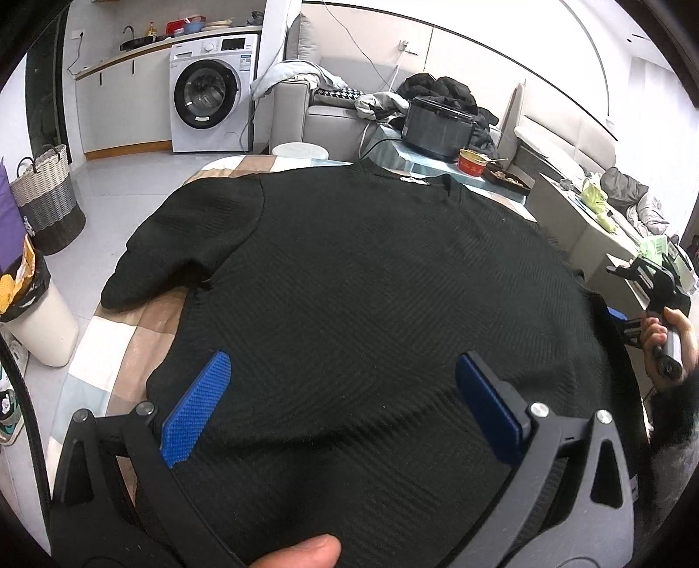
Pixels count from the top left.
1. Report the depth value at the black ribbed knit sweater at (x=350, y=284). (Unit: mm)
290 millimetres.
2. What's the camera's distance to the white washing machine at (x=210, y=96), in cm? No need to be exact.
148 centimetres.
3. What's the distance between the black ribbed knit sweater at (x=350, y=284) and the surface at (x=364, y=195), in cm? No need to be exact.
21 centimetres.
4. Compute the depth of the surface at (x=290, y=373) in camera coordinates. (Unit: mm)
207 millimetres.
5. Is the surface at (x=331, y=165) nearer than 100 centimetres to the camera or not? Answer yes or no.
Yes.
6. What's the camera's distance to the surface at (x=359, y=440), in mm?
176 millimetres.
